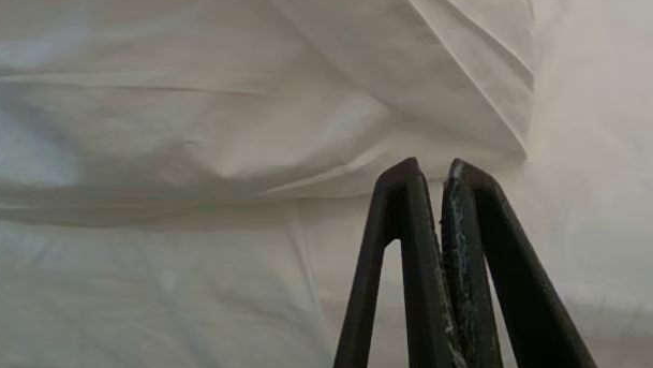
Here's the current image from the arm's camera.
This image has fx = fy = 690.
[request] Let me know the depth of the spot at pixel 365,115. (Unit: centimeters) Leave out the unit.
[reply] 28.6
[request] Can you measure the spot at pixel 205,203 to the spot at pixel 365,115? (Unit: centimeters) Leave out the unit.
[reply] 7.8
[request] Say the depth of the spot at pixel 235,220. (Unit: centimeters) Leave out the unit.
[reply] 31.2
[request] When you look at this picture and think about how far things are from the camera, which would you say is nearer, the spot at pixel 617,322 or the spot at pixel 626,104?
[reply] spot at pixel 617,322
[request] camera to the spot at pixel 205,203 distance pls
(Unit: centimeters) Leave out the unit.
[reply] 30.1
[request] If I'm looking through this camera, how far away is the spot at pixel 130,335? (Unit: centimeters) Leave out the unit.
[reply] 33.4
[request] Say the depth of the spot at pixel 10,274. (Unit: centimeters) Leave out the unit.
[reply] 34.1
